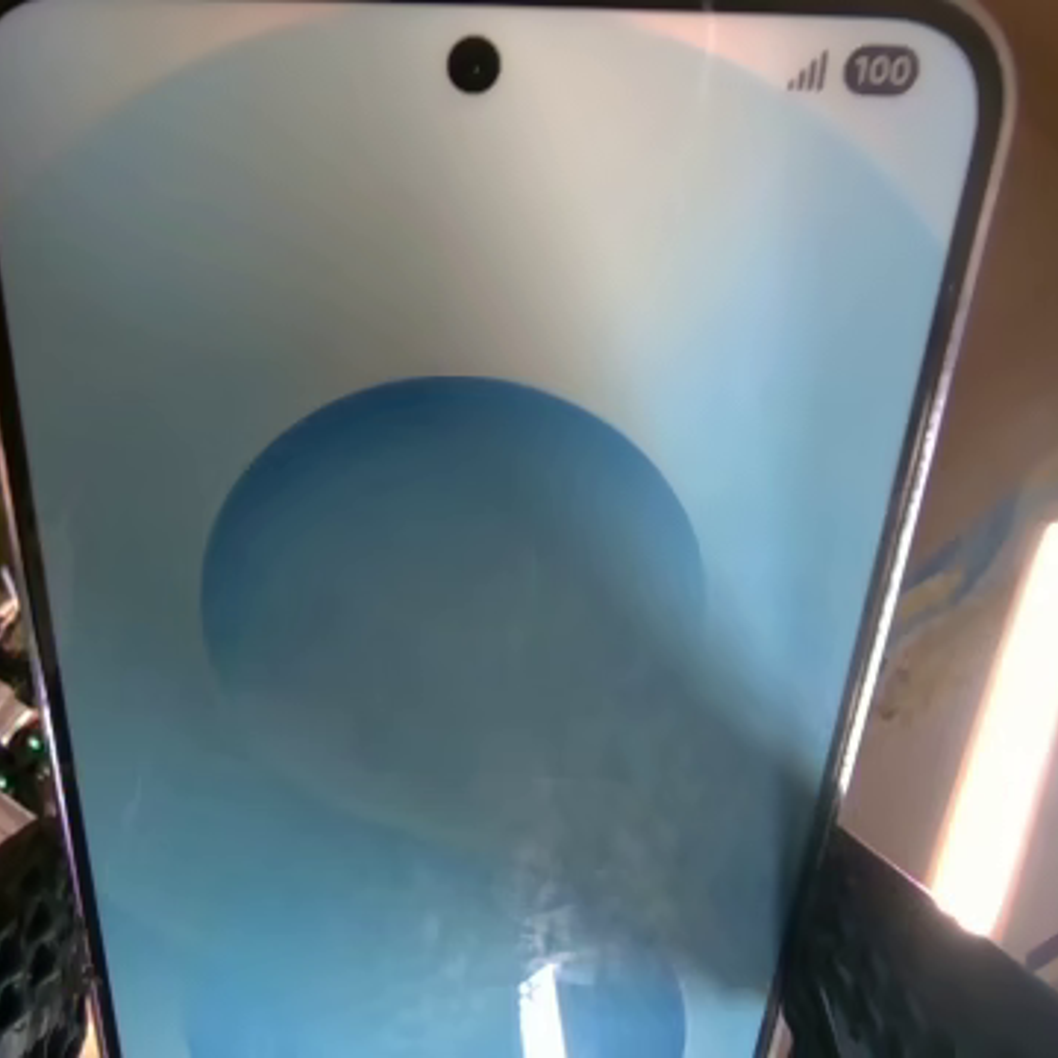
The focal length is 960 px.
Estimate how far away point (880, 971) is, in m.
0.071
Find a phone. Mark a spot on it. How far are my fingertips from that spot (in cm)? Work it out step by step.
Where the fingertips would meet: at (430, 868), depth ≈ 9.5 cm
Phone: at (474, 280), depth ≈ 6.9 cm
Forward = object depth - fingertip depth = 6.9 - 9.5 = -2.6 cm
Right of the fingertips ≈ 0.3 cm
Down from the fingertips ≈ -5.2 cm
Distance = sqrt(forward^2 + right^2 + down^2) = sqrt((-2.6)^2 + 0.3^2 + (-5.2)^2) = 5.8 cm
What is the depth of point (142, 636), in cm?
7.9
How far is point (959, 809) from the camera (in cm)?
187.6
